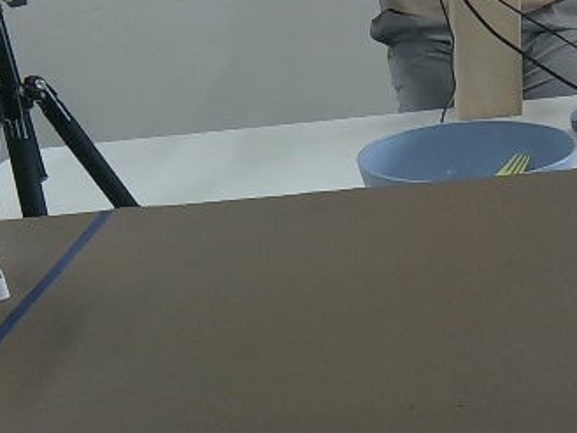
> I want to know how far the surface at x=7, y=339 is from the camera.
About 0.475 m
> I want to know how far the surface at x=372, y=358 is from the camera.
About 0.400 m
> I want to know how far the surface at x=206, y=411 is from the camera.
About 0.374 m
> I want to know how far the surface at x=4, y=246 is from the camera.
About 0.629 m
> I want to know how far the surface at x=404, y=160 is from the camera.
About 0.805 m
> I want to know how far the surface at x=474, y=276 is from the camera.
About 0.475 m
